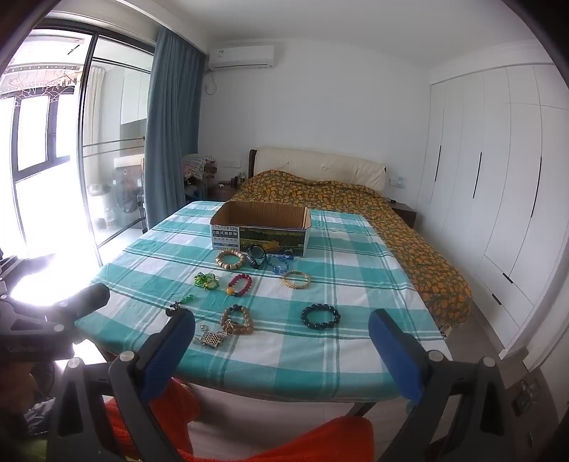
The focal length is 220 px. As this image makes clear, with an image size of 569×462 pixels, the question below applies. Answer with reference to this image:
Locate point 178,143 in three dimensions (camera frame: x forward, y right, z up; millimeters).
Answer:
(1897, -1048, 1051)

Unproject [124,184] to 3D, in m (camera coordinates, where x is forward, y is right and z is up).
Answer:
(2.139, -1.949, 0.765)

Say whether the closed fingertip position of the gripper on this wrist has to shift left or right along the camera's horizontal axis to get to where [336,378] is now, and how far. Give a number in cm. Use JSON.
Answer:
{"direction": "right", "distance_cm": 8.5}

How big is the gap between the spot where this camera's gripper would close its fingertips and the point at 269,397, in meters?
0.248

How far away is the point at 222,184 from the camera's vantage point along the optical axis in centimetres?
271.0

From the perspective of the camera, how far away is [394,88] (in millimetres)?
2028

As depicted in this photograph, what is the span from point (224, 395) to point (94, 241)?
5.218 ft

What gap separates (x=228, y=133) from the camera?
8.339 feet

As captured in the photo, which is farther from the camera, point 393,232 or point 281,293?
point 393,232

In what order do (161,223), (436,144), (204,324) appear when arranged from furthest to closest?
(436,144) > (161,223) > (204,324)

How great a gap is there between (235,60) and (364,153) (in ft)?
6.710

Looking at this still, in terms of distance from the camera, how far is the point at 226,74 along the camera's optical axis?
2.158m

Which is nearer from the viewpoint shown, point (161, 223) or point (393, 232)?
point (161, 223)

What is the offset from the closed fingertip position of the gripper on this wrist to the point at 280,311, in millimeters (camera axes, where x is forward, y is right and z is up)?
(293, -1, -94)

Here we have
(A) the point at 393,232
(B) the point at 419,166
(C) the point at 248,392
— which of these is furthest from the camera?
(B) the point at 419,166

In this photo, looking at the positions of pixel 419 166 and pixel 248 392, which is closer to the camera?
pixel 248 392

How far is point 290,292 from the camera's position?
0.479 metres

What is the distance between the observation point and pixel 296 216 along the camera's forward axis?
2.518 feet

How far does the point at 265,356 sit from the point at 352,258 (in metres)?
0.418

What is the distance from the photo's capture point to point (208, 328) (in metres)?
0.364

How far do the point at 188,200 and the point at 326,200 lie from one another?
1.559 m

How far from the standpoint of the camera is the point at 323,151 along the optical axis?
2536 mm

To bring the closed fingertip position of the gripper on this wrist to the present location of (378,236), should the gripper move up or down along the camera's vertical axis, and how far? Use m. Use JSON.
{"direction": "up", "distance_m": 0.073}

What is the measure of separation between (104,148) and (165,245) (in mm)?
2967

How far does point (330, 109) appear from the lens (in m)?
2.292

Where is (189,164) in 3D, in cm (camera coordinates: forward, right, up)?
(238.0, -112.1, 99.4)

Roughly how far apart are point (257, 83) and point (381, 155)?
6.107 ft
